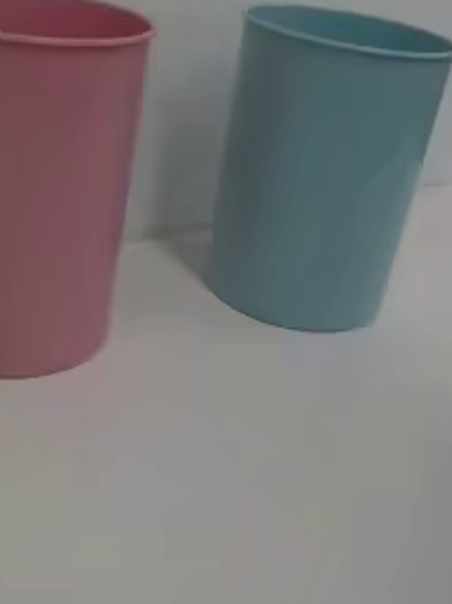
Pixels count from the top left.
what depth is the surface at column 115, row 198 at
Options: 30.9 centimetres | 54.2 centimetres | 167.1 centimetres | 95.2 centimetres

54.2 centimetres

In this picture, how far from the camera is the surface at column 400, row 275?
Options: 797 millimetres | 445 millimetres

797 millimetres

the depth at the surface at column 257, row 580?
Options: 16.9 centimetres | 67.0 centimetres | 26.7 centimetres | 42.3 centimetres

42.3 centimetres

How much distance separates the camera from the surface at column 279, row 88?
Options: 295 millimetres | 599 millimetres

599 millimetres

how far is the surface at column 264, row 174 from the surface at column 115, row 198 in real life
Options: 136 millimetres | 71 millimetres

136 millimetres

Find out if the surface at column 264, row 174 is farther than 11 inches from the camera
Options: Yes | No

Yes

